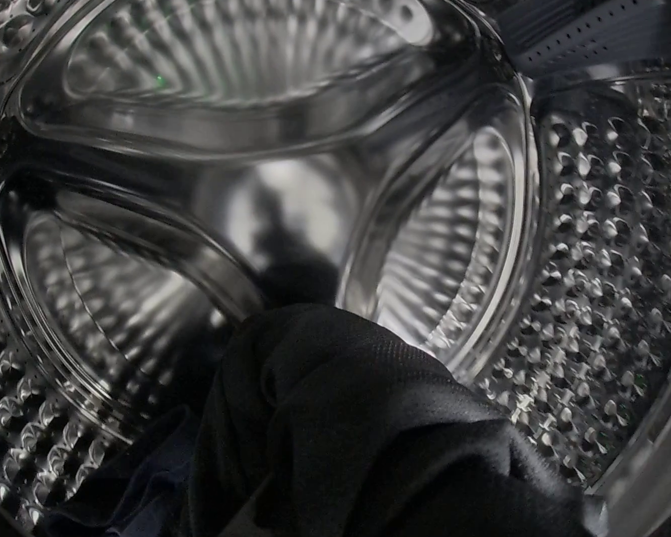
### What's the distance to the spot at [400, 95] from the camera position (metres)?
Maybe 0.166 metres.

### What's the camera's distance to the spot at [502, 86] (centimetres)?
19.2 centimetres from the camera.

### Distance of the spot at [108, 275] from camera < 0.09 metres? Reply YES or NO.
NO.

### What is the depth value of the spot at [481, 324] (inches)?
The depth is 11.2 inches.

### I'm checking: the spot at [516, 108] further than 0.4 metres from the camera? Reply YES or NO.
NO.

